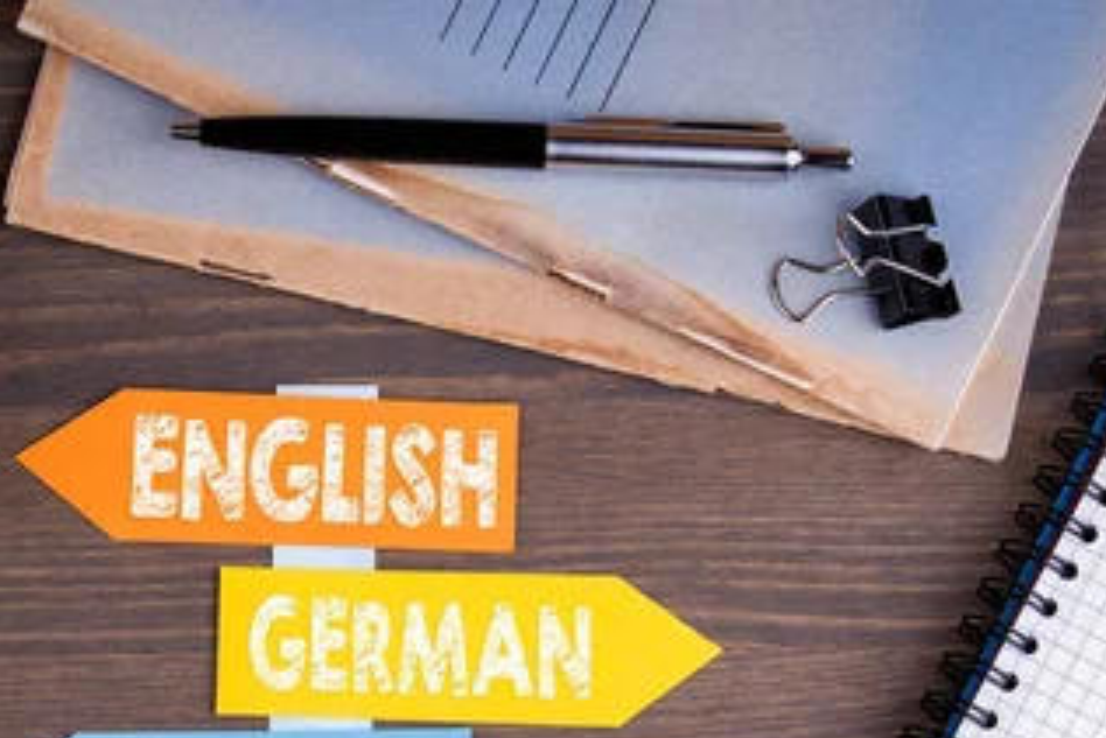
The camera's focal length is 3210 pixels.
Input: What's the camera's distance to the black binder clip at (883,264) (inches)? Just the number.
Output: 25.6
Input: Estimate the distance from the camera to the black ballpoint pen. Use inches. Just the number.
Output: 25.6
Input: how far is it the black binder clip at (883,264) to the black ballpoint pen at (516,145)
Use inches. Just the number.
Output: 3.1
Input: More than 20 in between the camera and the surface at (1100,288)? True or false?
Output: true
